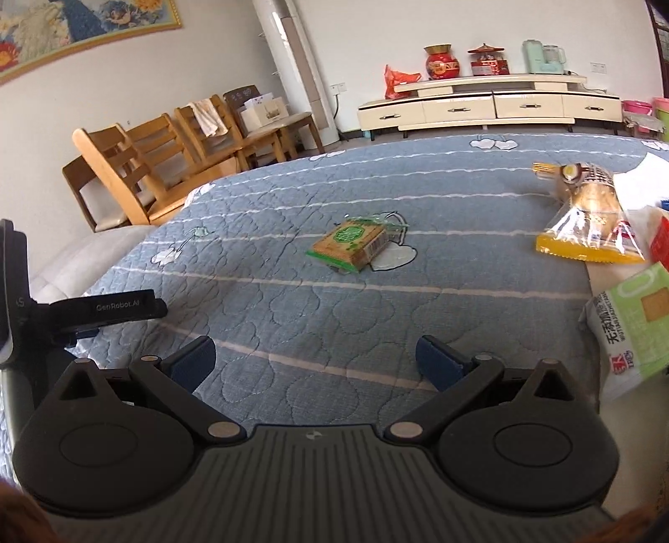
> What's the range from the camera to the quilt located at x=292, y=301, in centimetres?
20 cm.
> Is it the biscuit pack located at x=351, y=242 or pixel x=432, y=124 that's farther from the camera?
Pixel x=432, y=124.
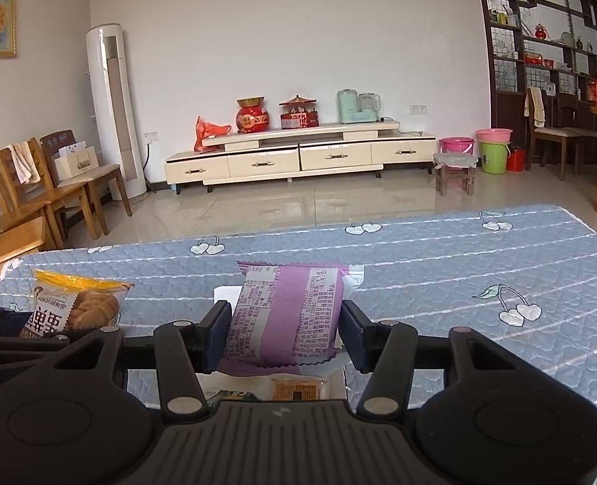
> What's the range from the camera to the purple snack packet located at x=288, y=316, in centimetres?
13 cm.
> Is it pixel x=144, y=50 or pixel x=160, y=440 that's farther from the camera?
Pixel x=144, y=50.
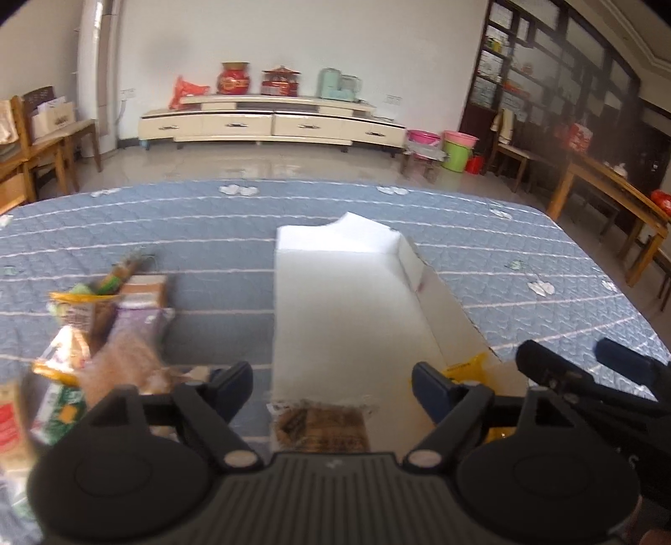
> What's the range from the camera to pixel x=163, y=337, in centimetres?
26 cm.
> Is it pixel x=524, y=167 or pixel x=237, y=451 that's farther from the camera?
Pixel x=524, y=167.
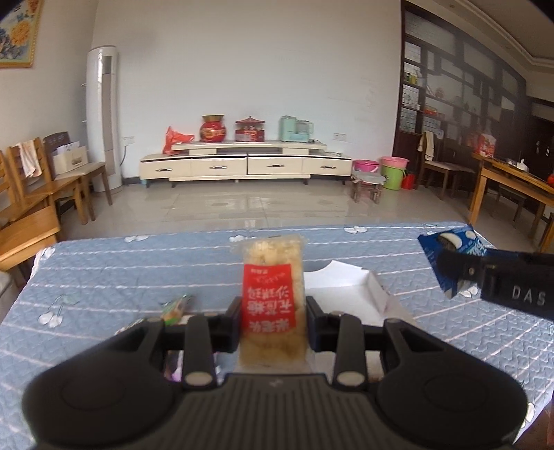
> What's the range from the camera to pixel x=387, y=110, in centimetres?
251 cm.
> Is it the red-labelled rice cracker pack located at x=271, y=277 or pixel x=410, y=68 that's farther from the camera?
Pixel x=410, y=68.
